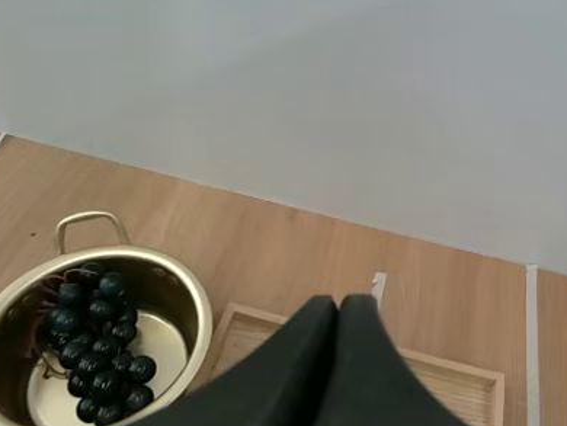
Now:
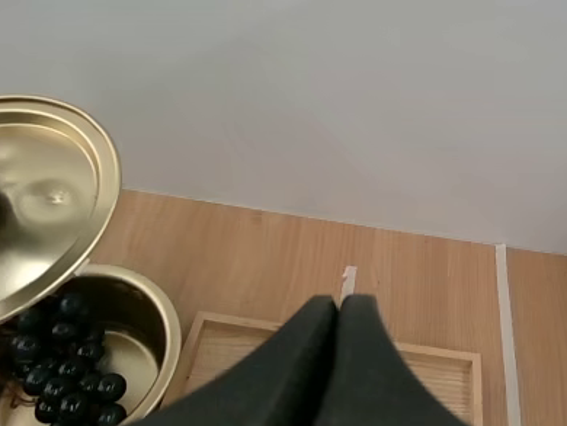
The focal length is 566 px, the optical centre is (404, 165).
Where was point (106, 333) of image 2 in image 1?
[140, 315]
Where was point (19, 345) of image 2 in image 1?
[58, 318]
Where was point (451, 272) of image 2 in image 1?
[480, 288]
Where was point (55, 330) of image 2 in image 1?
[93, 307]
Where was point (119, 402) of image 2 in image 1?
[149, 384]
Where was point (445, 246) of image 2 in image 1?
[476, 261]
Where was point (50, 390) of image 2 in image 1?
[84, 365]
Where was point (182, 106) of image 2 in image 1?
[232, 100]
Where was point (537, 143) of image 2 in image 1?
out of view
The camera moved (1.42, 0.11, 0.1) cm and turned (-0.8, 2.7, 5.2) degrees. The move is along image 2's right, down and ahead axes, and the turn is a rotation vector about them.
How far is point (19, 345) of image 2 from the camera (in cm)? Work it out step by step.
Same point in image 1: (58, 318)
Lens distortion: too large to triangulate
Estimated depth ≈ 41.6 cm
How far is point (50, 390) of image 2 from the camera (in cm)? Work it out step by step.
Same point in image 1: (84, 365)
Lens distortion: too large to triangulate
Estimated depth ≈ 40.7 cm
